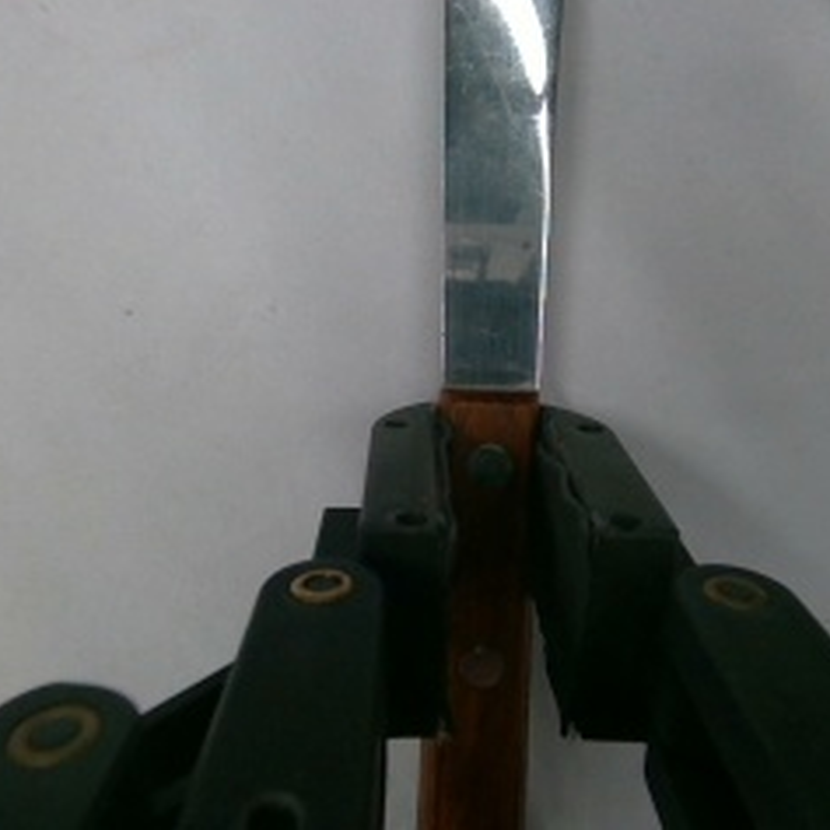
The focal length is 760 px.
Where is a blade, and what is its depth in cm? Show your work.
Location: (509, 152)
Opposite edges: (448, 190), (549, 191)
Span in pixels = √((549 − 448)² + (191 − 190)²) = 101 px
Physical span ≈ 1.2 cm
Distance from the camera = focal length × physical span / span in pixels = 760 × 1.2 / 101 = 9.0 cm
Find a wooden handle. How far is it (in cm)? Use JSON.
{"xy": [474, 761], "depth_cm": 9.1}
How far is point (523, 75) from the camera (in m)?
0.082
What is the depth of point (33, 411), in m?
0.107
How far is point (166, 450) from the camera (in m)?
0.107
